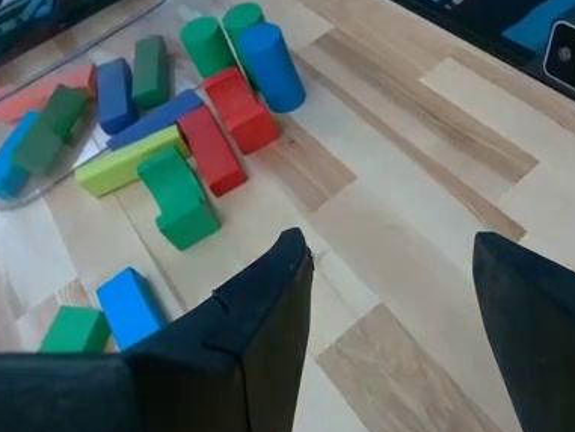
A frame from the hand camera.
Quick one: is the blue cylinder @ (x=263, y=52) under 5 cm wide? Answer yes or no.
yes
